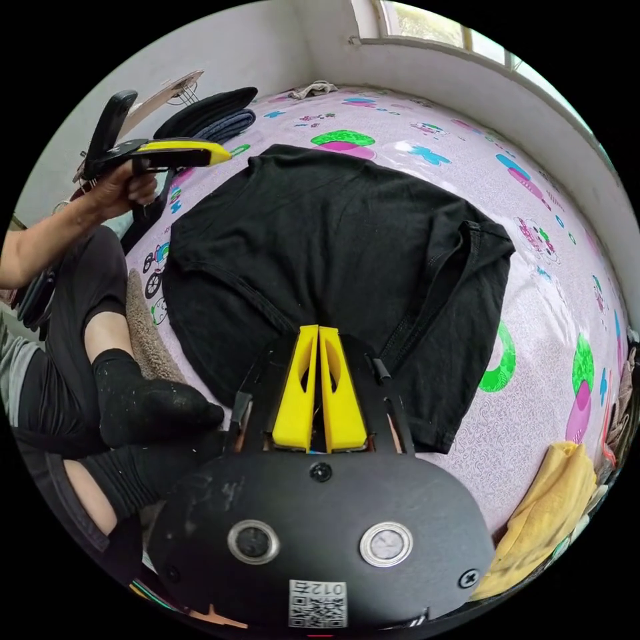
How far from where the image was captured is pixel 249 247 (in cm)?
17.7

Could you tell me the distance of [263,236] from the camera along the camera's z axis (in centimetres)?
17.7

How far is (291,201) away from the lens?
18.7cm

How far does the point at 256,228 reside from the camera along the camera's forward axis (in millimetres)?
177
